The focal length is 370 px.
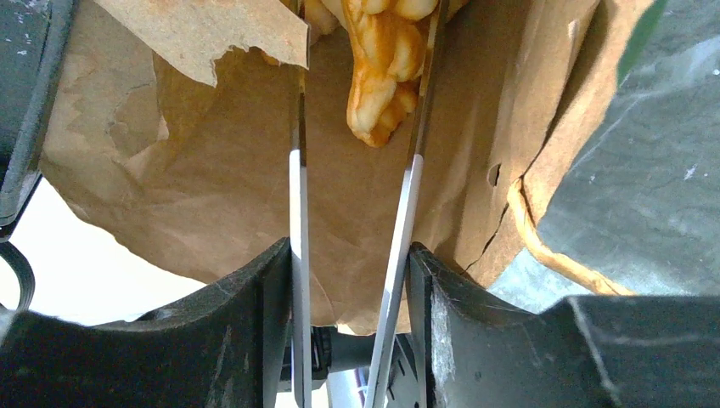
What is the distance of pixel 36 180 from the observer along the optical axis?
0.12 meters

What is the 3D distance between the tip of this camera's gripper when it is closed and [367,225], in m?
0.03

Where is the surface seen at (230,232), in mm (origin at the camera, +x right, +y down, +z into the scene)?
(-66, 14, 177)

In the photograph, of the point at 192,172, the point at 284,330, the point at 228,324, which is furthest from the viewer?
the point at 192,172

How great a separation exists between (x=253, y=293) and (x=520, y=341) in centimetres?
6.9

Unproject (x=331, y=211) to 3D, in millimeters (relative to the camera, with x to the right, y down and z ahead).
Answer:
(-17, 4, 181)

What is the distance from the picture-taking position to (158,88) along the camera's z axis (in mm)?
142

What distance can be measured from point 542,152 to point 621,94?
0.368 ft

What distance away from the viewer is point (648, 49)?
148mm

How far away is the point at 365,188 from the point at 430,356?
105 mm

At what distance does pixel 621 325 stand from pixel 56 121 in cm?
15.6

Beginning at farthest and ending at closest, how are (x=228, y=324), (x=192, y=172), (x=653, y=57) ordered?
(x=192, y=172), (x=653, y=57), (x=228, y=324)

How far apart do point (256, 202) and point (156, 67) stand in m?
0.07

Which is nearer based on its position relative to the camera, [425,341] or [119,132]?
[425,341]

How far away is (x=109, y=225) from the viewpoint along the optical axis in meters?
0.15

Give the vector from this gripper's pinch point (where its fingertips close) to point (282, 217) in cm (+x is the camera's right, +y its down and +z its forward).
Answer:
(-3.7, -1.1, 3.8)

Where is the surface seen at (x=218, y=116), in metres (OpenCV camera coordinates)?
(-0.078, -0.046, 0.194)

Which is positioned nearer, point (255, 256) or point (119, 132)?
point (119, 132)

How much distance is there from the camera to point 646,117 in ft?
0.49

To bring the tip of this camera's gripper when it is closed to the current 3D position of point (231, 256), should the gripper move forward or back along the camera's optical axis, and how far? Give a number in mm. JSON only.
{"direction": "forward", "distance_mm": 24}

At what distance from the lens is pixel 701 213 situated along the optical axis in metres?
0.13

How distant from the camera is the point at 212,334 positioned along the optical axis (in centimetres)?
6.8

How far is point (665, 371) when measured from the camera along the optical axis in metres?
0.03

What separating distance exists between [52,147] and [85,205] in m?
0.03

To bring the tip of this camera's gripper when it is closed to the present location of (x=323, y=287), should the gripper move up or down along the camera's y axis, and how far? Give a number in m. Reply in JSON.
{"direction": "down", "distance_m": 0.021}

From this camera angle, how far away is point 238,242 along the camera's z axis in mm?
176

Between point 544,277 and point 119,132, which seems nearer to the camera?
point 119,132
